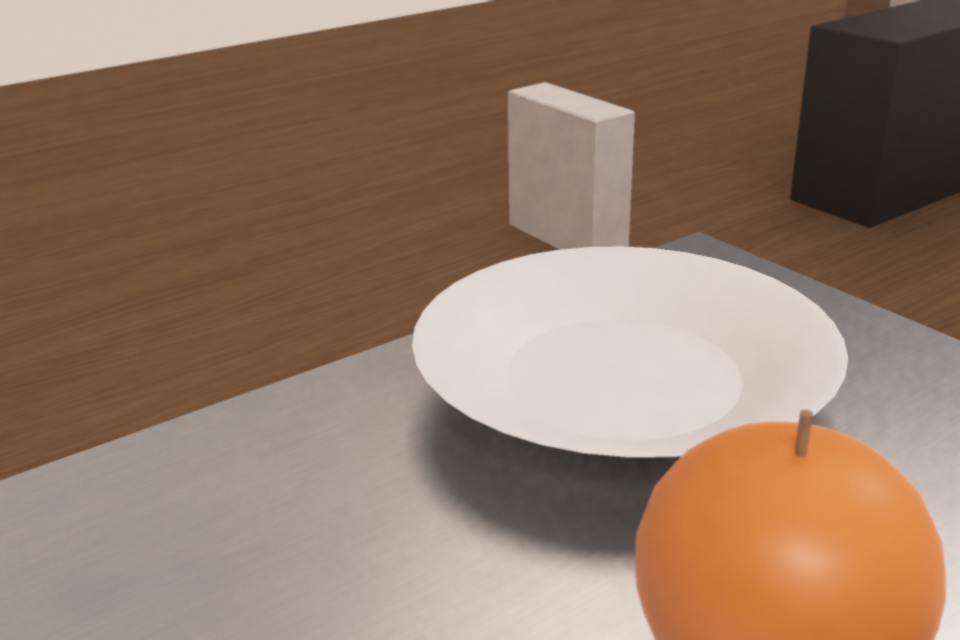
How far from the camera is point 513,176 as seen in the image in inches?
108.25

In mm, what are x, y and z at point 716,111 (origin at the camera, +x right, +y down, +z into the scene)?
(818, -721, 3679)

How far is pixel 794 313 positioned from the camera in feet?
1.199

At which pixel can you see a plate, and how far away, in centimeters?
(627,349), 37.3 centimeters

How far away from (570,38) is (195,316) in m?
2.777

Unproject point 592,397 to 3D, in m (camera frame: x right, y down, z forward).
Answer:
(0.037, 0.025, 0.345)

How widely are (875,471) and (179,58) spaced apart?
15.289 feet

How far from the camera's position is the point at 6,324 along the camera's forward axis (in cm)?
239.9

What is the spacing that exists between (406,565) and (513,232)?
2528 mm

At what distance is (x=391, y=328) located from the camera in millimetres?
2337

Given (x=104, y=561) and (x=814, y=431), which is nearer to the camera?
(x=814, y=431)

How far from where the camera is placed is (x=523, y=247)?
2704 millimetres

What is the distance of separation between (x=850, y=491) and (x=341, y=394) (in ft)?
0.625

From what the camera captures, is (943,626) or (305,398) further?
(305,398)

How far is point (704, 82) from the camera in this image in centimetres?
400.3

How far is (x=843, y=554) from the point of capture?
0.203m

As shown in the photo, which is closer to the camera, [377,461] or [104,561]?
[104,561]

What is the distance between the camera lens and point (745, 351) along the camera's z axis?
0.364m
